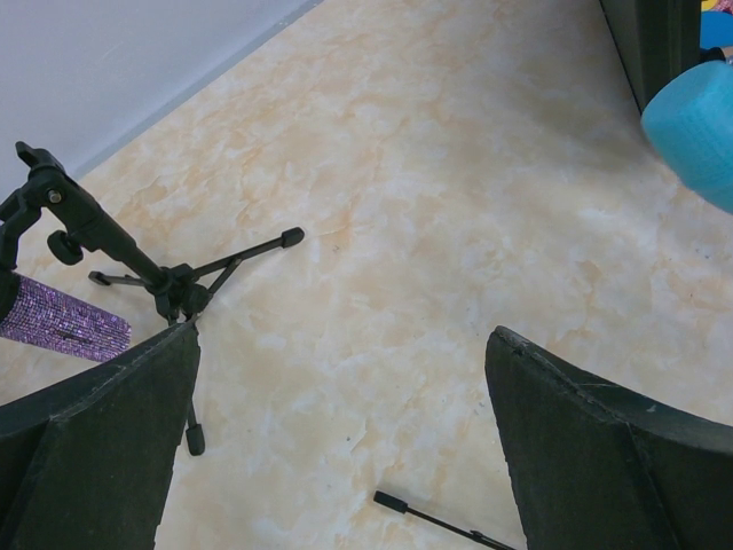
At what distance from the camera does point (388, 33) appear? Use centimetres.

54.5 cm.

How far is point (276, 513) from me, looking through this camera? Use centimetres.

34.2 cm.

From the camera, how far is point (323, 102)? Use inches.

20.1 in.

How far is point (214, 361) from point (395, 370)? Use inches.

5.8 in.

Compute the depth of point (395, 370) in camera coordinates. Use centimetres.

37.9 cm.

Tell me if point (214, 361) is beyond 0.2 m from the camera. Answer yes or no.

Yes.

